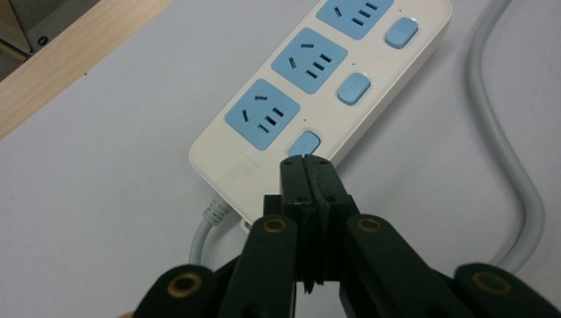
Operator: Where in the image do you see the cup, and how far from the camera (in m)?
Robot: This photo doesn't show any cup.
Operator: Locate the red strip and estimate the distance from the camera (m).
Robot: No red strip in view, so I can't say.
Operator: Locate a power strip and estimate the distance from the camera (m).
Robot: [318, 100], 0.162 m
